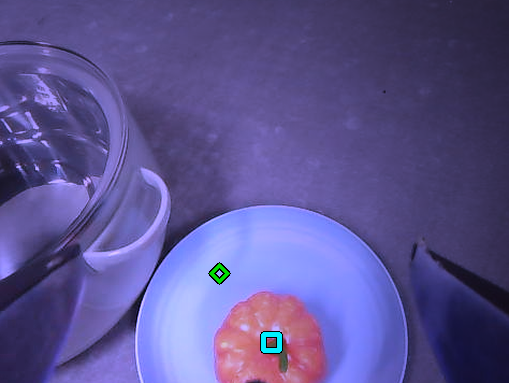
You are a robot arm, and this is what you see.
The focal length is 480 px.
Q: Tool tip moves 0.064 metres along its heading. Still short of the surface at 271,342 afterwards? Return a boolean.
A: True
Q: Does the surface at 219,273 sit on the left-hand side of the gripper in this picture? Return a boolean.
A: True
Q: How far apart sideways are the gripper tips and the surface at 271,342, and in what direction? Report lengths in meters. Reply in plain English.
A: The side-to-side move that centers the gripper on the surface at 271,342 is 0.015 metres right.
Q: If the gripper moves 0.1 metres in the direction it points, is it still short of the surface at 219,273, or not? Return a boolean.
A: True
